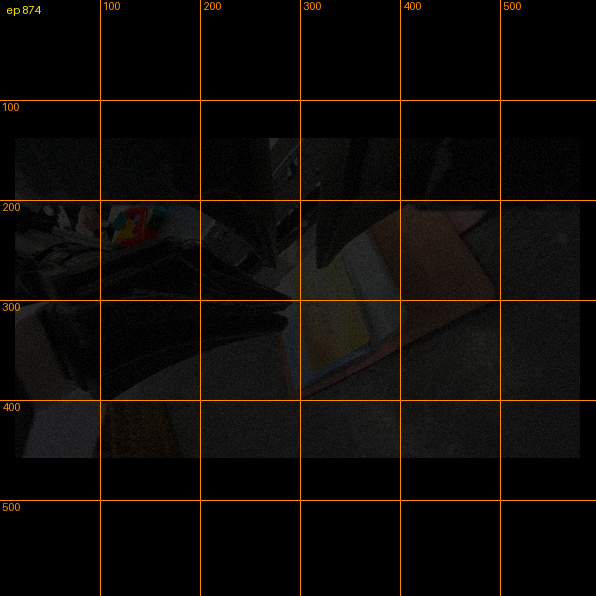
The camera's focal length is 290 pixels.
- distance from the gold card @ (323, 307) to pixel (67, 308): 15 cm
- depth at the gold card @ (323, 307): 21 cm
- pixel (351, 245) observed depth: 21 cm
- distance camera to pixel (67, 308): 14 cm
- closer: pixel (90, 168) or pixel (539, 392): Pixel (90, 168)
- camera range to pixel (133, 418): 40 cm
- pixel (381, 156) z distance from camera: 5 cm
